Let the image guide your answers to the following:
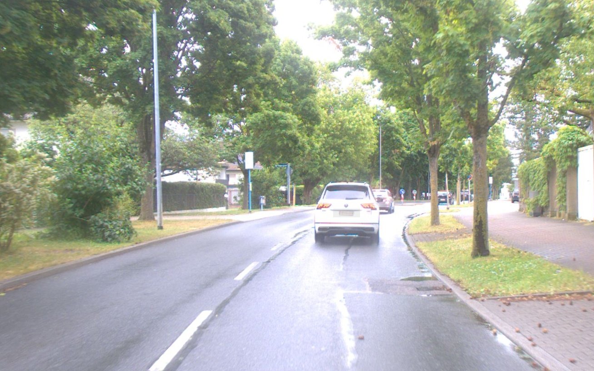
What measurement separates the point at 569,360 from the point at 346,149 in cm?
6926

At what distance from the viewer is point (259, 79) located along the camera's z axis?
2765cm

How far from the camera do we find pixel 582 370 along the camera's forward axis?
615 centimetres

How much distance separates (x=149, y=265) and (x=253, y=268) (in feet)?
7.20

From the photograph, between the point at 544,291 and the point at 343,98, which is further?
the point at 343,98

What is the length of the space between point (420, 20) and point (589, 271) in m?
6.38

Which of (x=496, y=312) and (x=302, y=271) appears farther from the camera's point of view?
(x=302, y=271)

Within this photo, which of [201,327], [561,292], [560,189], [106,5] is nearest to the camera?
[201,327]

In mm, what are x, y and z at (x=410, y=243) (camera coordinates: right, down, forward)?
(3267, 1598, 20971)

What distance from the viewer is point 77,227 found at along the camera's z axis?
62.2 feet

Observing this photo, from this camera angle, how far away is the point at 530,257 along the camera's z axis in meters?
13.6

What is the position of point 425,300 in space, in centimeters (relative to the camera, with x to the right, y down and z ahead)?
(185, 158, 1053)

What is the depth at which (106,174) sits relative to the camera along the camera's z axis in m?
19.6

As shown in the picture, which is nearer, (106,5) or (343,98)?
(106,5)

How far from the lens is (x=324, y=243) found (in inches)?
773

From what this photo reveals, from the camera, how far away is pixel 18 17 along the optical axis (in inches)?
424

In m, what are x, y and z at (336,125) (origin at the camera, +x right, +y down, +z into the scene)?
(4.06, -5.82, 74.53)

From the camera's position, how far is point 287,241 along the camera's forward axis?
21870mm

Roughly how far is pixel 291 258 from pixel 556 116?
17.1 meters

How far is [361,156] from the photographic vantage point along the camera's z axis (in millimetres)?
76701

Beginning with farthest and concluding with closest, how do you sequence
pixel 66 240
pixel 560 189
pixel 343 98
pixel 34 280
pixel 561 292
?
pixel 343 98 > pixel 560 189 > pixel 66 240 > pixel 34 280 > pixel 561 292

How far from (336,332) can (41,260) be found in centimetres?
851

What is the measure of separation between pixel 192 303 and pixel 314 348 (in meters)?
3.13
